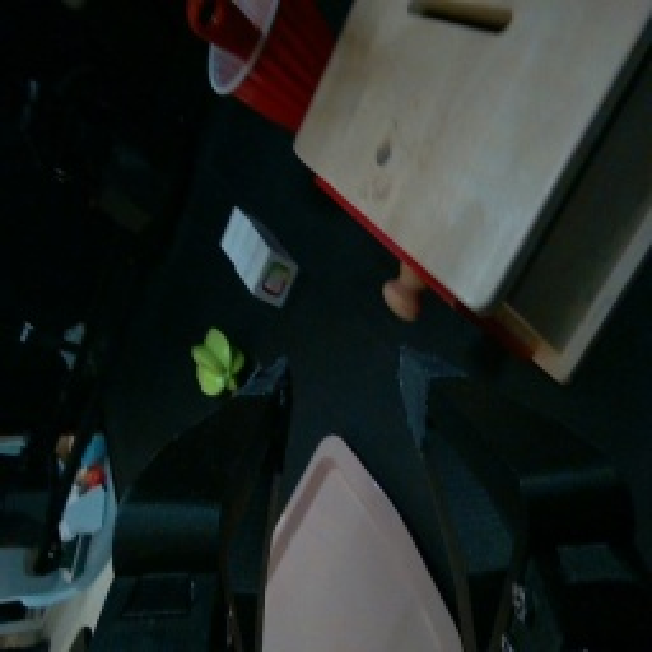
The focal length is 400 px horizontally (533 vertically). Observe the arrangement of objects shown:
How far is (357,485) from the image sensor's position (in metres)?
0.29

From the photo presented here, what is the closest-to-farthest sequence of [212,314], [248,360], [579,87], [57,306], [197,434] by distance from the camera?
[197,434] < [579,87] < [248,360] < [212,314] < [57,306]

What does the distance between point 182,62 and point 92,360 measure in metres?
0.50

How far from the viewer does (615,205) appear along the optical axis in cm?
19.4

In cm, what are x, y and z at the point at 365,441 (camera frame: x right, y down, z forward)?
(3.0, 6.5, 30.2)

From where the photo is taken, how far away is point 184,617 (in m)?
0.07

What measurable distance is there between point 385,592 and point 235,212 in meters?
0.32

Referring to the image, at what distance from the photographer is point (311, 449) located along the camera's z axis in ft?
1.12

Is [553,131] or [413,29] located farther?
[413,29]

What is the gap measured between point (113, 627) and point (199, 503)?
1.9cm

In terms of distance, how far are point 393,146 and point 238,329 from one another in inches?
12.63

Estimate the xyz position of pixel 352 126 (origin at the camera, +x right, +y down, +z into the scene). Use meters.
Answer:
(0.014, -0.079, 0.209)

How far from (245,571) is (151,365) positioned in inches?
23.47

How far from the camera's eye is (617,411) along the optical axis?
0.638 ft

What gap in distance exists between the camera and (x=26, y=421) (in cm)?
87.6

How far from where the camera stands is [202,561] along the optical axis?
0.07 metres

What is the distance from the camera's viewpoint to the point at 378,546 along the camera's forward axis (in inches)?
10.77

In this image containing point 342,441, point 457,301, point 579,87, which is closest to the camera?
point 579,87

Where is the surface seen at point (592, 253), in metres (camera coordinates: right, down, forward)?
(0.135, -0.028, 0.201)

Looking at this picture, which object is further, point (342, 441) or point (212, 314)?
point (212, 314)

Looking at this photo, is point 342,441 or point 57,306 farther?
point 57,306

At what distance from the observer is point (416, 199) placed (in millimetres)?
169

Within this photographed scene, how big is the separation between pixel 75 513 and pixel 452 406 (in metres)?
1.72
